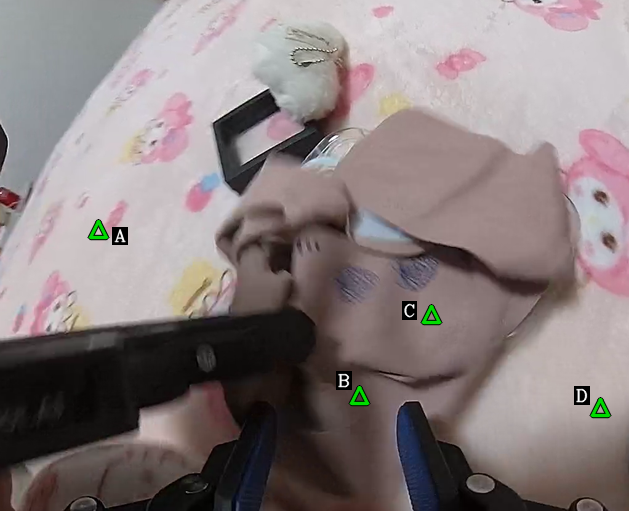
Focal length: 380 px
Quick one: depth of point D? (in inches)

4.0in.

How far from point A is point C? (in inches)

11.7in.

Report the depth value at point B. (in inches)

5.4in.

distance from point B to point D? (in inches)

3.7in.

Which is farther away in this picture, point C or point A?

Point A.

